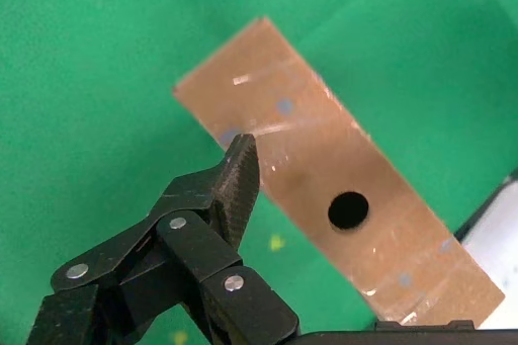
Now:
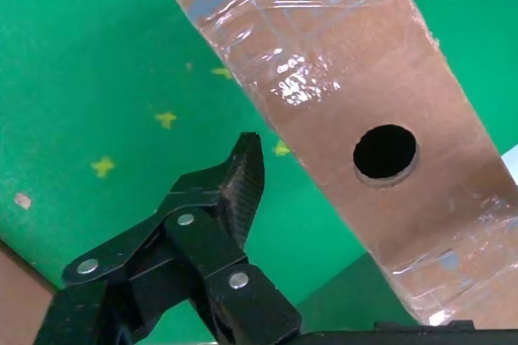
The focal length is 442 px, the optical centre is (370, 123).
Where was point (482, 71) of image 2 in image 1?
[431, 151]
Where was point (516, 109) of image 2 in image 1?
[467, 179]
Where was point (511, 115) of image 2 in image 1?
[464, 185]
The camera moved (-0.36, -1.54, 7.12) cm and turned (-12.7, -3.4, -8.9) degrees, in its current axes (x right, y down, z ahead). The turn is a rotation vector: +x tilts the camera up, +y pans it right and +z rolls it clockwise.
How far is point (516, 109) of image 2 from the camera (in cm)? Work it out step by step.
Match in image 1: (467, 179)
Lens distortion: small
Without the rotation = (467, 179) rotated by (12.7, 3.4, 8.9) degrees = (492, 98)
Disparity in x = 492 − 516 = -24 px
Pixels from centre = 492 − 370 = 122 px
Depth = (focal length × move right − pixels from centre × move ahead) ÷ disparity = (442 × (-0.36) − 122 × 7.12) ÷ (-24) = (-159.12 − 868.64) ÷ (-24) = -1027.76 ÷ (-24) = 42.8 cm
